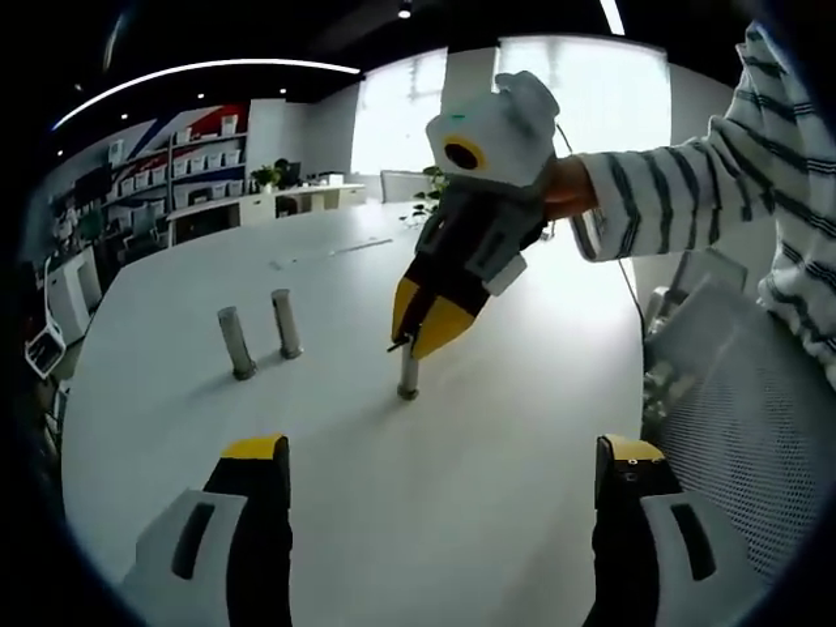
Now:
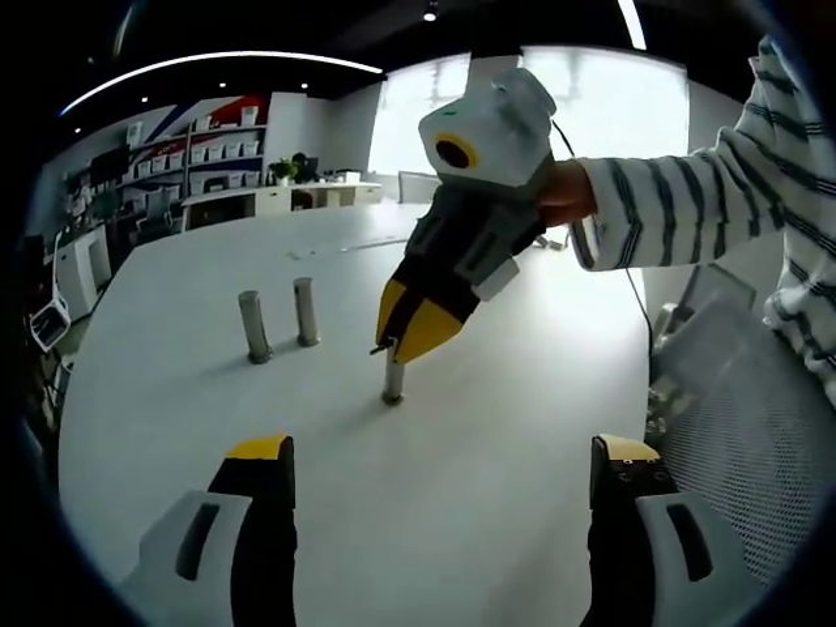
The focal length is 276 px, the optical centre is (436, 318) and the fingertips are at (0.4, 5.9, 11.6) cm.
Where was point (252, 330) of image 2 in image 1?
[233, 346]
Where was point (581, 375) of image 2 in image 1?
[578, 365]
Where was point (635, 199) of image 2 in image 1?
[633, 191]
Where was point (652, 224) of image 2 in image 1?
[650, 214]
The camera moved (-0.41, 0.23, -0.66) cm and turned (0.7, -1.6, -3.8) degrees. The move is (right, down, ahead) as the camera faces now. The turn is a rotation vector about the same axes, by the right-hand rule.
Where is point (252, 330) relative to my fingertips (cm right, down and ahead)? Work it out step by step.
Same point in image 1: (233, 346)
Lens distortion: too large to triangulate
Depth by eye ~ 20.2 cm
Right of the camera ~ -16.1 cm
Down from the camera ~ 1.0 cm
From the fingertips = (right, down, depth) - fingertips = (-16.1, 1.0, 20.2) - (0.4, 5.9, 11.6) = (-16.5, -4.9, 8.6) cm
Is that point where the fingertips would close? no
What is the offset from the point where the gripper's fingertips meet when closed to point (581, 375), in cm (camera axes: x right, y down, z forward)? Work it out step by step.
Same point in image 1: (578, 365)
Lens distortion: too large to triangulate
Depth by eye ~ 27.6 cm
Right of the camera ~ 16.4 cm
Down from the camera ~ 6.4 cm
From the fingertips = (right, down, depth) - fingertips = (16.4, 6.4, 27.6) - (0.4, 5.9, 11.6) = (16.0, 0.5, 16.0) cm
Is that point where the fingertips would close? no
